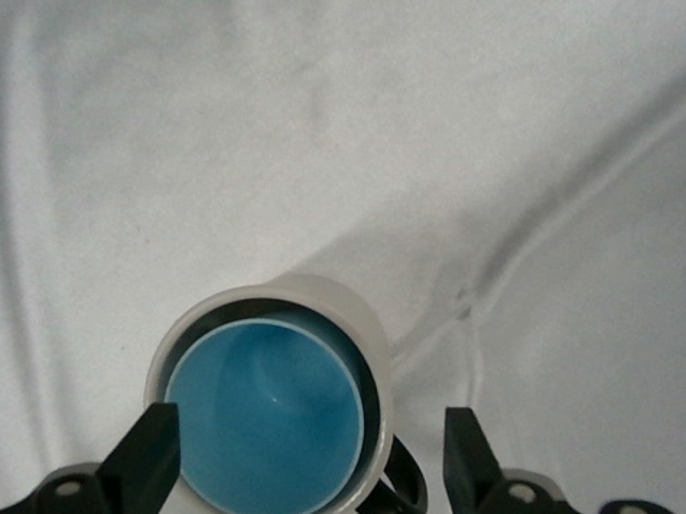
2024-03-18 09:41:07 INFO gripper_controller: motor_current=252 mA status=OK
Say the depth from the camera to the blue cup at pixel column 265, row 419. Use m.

0.238

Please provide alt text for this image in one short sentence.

A blue cup sits inside a mug on a white cloth, with black gripper fingers on either side.

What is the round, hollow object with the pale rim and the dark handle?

A mug

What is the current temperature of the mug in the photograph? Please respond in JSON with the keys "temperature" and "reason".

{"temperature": null, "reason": "The temperature of the mug cannot be determined from a photograph."}

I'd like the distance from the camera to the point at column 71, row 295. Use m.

0.306

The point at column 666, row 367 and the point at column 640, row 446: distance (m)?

0.041

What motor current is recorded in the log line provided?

252 mA

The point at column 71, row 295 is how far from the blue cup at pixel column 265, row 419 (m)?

0.142

